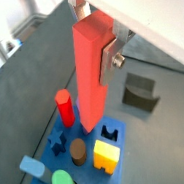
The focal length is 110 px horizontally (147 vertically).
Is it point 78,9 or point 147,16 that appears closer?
point 147,16

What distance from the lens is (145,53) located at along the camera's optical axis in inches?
23.04

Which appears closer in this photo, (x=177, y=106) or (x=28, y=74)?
(x=28, y=74)

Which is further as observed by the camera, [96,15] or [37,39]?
[37,39]

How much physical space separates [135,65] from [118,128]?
31.4 cm

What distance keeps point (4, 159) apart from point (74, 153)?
0.21 metres

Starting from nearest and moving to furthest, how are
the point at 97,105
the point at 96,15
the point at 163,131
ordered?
the point at 96,15 → the point at 97,105 → the point at 163,131

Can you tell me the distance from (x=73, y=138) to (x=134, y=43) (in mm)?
470

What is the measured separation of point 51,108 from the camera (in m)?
0.45

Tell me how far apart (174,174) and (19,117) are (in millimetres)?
505

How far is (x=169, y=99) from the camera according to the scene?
48.5 centimetres

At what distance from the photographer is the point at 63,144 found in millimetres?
338

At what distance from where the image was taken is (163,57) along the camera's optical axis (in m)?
0.56

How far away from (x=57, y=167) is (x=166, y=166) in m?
0.34

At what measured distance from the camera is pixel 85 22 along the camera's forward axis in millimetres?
116

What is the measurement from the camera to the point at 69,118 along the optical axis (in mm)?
347

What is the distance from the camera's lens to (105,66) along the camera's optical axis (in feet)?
0.42

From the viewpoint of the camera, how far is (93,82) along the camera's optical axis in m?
0.14

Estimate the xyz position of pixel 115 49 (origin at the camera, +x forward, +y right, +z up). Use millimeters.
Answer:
(116, 24, 32)

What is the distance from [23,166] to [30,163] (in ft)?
0.04

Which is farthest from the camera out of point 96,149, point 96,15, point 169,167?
point 169,167

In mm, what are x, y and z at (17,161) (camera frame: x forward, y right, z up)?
(337, -227, -159)

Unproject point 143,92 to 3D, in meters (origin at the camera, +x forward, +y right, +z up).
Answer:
(0.495, 0.221, -0.004)
